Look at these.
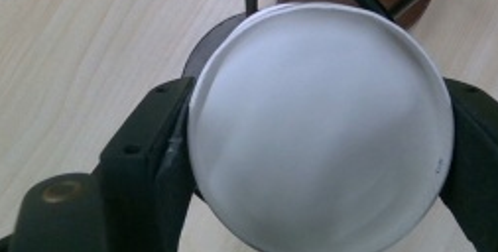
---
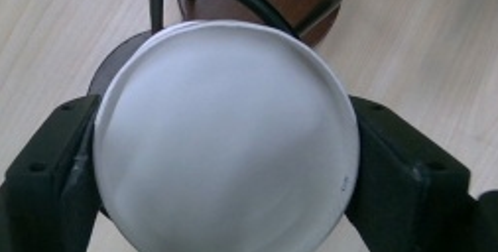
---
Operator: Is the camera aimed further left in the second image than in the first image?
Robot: No
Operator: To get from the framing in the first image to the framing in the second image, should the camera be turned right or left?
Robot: Right
